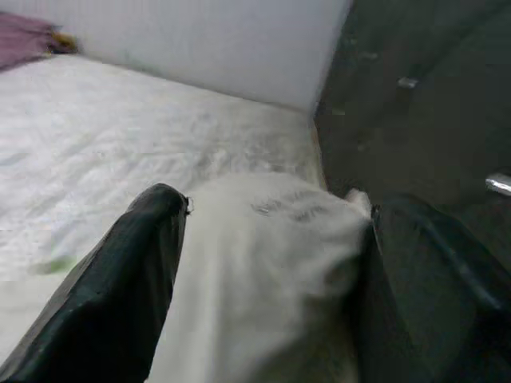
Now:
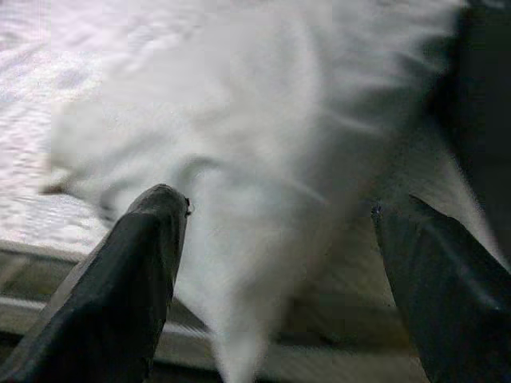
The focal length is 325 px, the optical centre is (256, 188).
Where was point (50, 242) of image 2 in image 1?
out of view
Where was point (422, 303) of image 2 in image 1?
on the gripper
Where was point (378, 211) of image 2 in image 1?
on the gripper
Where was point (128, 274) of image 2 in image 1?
on the gripper
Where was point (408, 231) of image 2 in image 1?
on the gripper
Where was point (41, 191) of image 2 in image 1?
out of view
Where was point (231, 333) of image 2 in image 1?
out of view
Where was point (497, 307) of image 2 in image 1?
on the gripper
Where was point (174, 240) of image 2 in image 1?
on the gripper
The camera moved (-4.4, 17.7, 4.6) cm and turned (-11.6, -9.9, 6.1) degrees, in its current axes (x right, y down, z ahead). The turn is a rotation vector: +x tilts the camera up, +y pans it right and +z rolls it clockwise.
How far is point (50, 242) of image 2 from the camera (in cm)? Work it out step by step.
Match in image 1: out of view, so can't triangulate
Depth ~ 33.8 cm
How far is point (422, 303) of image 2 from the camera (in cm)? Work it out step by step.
Match in image 1: it moves with the camera, so can't triangulate
Depth ~ 7.6 cm
